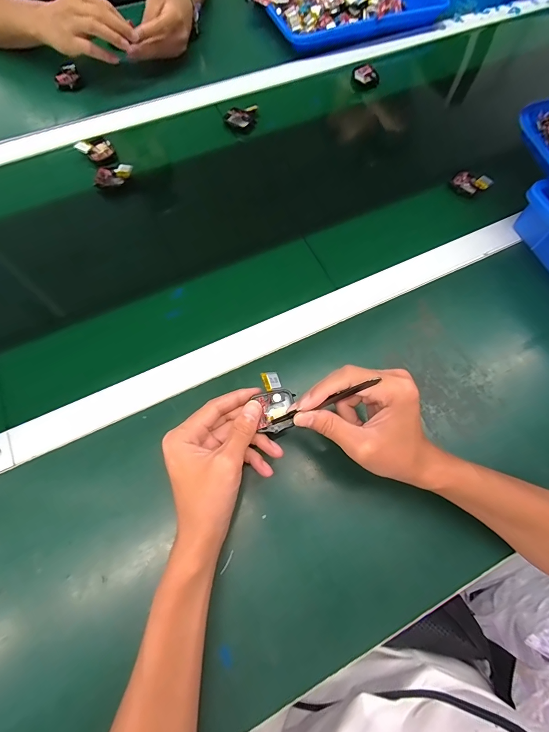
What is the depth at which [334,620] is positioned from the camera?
31.9 centimetres

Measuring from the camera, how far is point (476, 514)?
0.325 meters

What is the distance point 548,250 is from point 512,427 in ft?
0.773

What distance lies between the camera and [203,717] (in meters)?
0.285

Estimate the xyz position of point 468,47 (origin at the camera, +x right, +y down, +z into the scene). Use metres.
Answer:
(0.924, -1.514, 1.669)

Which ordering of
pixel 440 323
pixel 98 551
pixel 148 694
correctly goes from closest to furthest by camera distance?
pixel 148 694 < pixel 98 551 < pixel 440 323

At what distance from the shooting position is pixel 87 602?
1.051 ft

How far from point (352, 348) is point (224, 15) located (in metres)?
0.698

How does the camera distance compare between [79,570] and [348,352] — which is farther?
[348,352]

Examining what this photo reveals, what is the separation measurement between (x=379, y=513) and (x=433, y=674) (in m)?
0.156

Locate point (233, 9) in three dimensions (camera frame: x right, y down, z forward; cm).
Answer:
(-7.6, -66.1, 65.0)

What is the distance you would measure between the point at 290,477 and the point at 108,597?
0.199 m

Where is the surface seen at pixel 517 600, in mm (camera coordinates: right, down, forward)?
(399, 385, 577)

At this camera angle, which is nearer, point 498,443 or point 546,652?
point 498,443

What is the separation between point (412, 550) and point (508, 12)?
0.997 metres

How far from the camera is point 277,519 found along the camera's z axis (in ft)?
1.148

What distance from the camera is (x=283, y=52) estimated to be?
0.636 metres

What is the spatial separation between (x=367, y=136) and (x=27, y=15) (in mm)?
897

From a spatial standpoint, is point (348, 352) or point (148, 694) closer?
point (148, 694)

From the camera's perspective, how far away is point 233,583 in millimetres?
328

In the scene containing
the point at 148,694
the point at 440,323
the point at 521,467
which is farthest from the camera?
the point at 440,323

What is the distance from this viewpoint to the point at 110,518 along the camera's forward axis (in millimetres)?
346

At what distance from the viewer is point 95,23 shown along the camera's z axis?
500 millimetres
